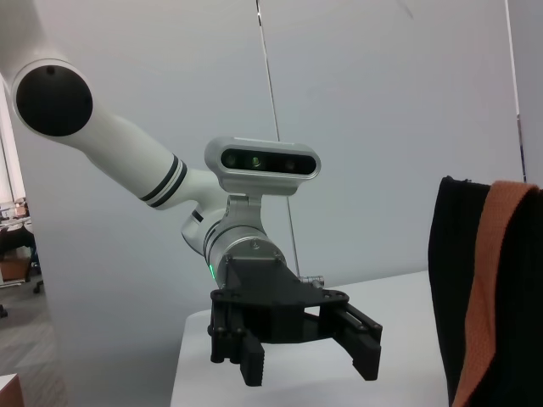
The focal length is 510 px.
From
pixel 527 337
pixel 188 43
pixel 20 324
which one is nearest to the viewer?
pixel 527 337

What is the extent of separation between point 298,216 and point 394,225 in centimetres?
16.3

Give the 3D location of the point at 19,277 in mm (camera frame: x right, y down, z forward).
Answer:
(-1839, 521, 3707)

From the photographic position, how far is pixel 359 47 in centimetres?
81.1

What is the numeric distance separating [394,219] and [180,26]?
453 mm

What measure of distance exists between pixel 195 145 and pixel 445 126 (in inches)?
15.98

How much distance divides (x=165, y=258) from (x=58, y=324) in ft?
0.626

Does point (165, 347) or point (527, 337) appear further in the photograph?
point (165, 347)

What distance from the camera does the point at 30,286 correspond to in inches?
145.07

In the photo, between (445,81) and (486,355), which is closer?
(486,355)

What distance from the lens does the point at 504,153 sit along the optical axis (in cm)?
86.0

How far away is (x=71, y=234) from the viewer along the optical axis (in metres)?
0.792

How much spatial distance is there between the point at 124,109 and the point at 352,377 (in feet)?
1.678

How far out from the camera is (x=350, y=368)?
55.2 cm

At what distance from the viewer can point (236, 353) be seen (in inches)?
12.47

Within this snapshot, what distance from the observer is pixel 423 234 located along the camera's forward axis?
2.823 ft

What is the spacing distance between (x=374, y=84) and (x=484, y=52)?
0.188 metres

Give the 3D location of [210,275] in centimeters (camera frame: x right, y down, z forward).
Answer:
(-10.7, 11.4, 82.4)

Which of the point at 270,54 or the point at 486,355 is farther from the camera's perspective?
the point at 270,54

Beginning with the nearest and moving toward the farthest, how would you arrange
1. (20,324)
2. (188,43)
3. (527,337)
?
(527,337) → (188,43) → (20,324)

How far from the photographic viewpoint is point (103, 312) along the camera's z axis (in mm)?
811

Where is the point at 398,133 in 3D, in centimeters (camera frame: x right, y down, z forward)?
(19.6, -11.6, 83.5)

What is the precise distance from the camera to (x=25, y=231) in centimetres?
367.2
